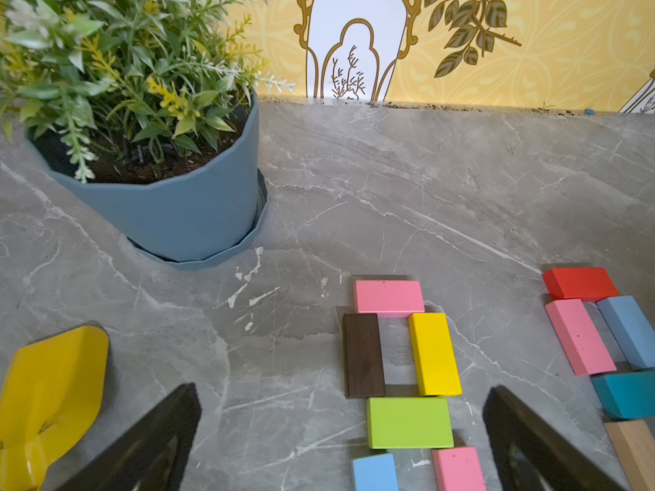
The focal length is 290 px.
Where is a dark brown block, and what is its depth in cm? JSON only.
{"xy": [361, 333], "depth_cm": 24.2}
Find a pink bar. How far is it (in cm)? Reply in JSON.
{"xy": [589, 359], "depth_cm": 25.6}
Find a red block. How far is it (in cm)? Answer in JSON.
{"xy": [586, 284], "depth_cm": 29.2}
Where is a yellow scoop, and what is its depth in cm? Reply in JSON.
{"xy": [51, 393], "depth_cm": 19.2}
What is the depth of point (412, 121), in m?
0.418
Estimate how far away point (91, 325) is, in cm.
23.7
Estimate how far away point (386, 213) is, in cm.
32.8
